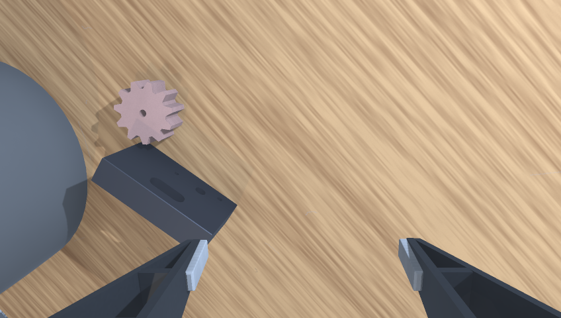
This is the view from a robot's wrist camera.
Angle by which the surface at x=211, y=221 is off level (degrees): 90°
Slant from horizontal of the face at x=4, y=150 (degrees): 89°
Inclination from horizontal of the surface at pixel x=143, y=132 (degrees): 0°
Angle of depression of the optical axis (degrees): 71°
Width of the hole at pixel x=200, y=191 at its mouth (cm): 1 cm
